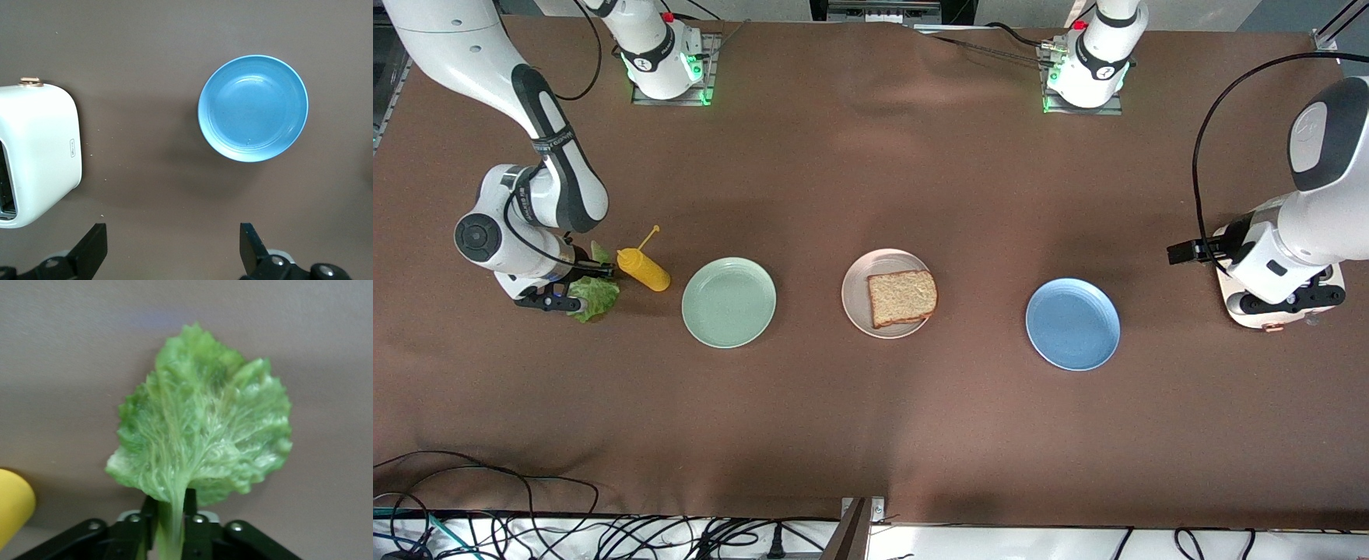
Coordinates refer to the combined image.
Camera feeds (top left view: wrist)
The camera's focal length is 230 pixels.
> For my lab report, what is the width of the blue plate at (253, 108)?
Roughly 19.8 cm.
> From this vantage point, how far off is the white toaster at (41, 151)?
Roughly 36.2 cm.
